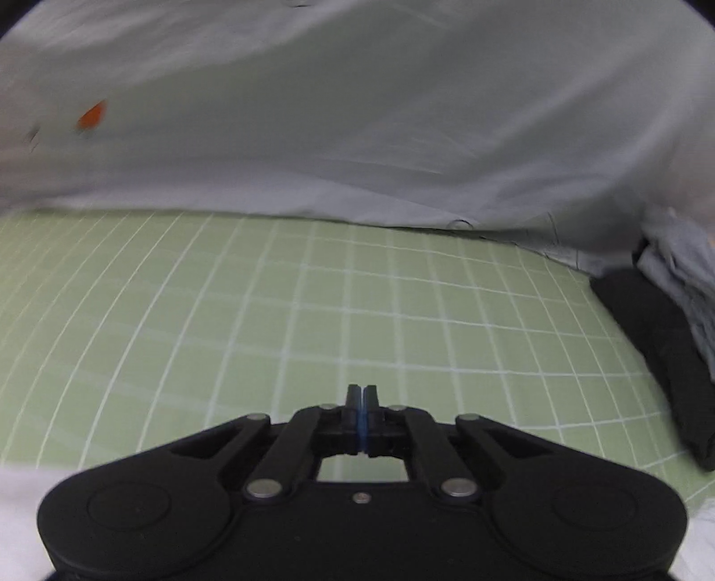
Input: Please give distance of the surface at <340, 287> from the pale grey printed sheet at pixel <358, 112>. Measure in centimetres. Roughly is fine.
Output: 17
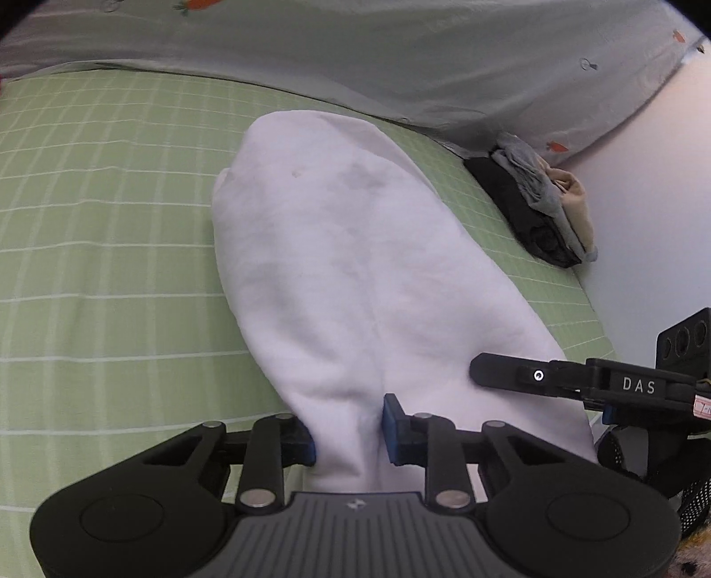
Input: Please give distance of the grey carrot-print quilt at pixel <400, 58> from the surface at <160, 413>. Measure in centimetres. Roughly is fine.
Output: 63
